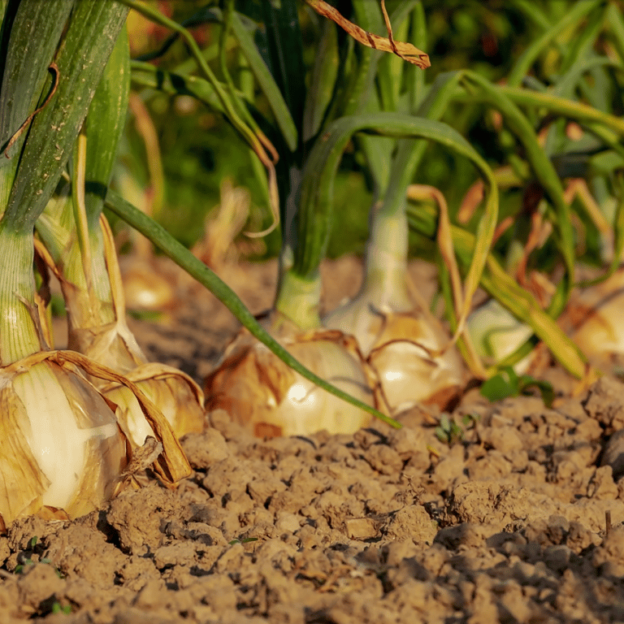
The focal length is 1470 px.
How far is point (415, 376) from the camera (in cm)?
71.3
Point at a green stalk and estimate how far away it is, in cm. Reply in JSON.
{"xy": [9, 290], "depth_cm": 52.9}
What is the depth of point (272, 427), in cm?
66.8
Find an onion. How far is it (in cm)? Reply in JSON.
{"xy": [9, 436], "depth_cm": 50.3}
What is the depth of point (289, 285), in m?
0.69
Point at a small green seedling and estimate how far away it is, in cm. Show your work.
Pixel: (515, 387)
Edges: (482, 384), (553, 390)
Size in pixels = sqrt((553 - 482)**2 + (390 - 384)**2) = 71 px
Physical size ~ 3.6 cm
Distance = focal length * physical size / size in pixels = 1470 * 3.6 / 71 = 74.5 cm
